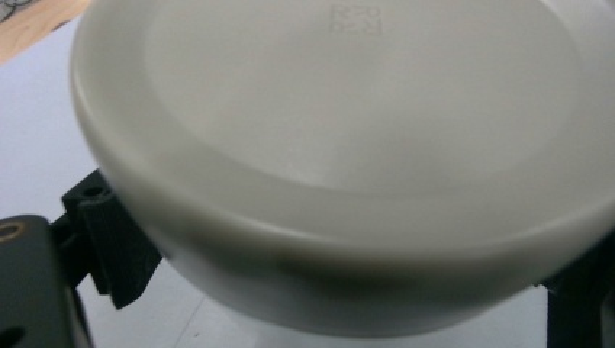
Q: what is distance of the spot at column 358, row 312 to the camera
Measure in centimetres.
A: 6.7
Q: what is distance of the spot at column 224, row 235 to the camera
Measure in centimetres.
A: 6.3
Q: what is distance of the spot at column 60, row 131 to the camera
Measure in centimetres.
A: 26.9
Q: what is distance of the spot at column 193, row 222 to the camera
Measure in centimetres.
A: 6.5
